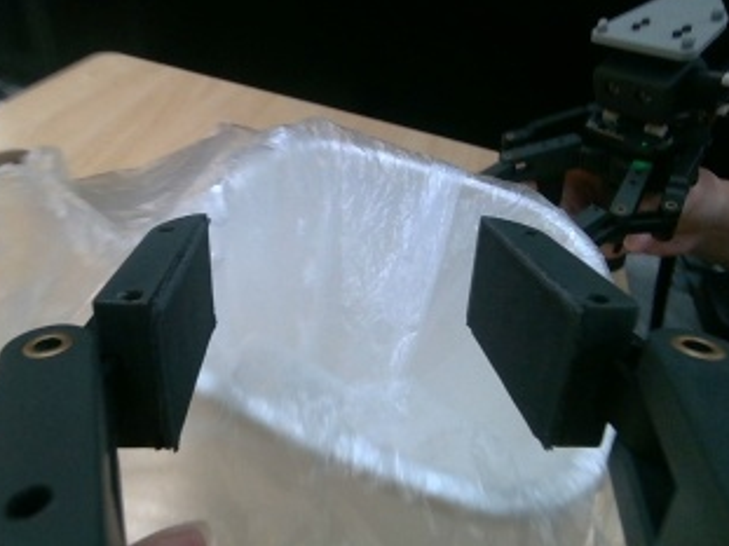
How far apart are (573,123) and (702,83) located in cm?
6.8

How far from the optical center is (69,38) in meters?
1.307

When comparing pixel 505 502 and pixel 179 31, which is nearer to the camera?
pixel 505 502

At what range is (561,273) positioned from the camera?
0.089 meters

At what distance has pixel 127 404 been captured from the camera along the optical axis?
0.249ft

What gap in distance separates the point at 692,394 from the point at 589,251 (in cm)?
11.4

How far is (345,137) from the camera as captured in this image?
0.645 feet

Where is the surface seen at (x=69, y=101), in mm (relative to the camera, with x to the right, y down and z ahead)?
(-301, -175, 485)

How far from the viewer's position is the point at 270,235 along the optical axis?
0.188 metres

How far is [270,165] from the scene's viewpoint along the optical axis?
18.4 centimetres

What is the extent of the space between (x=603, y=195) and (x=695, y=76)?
78mm

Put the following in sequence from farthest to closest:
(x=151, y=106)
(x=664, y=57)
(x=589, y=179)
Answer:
(x=151, y=106) > (x=589, y=179) > (x=664, y=57)

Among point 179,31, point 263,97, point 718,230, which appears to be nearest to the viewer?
point 718,230

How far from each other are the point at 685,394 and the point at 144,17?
4.832 ft

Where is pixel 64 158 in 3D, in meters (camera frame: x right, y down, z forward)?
(-0.259, -0.099, 0.411)

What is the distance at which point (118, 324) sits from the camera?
7.1cm

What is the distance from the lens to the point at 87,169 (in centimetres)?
41.1

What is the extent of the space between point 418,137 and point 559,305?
0.485m

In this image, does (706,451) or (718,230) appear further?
(718,230)

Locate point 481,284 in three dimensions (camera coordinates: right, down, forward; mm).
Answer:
(25, 3, 113)

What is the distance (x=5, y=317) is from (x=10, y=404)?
291 mm

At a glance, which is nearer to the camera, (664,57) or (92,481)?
(92,481)

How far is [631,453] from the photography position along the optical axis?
0.255ft
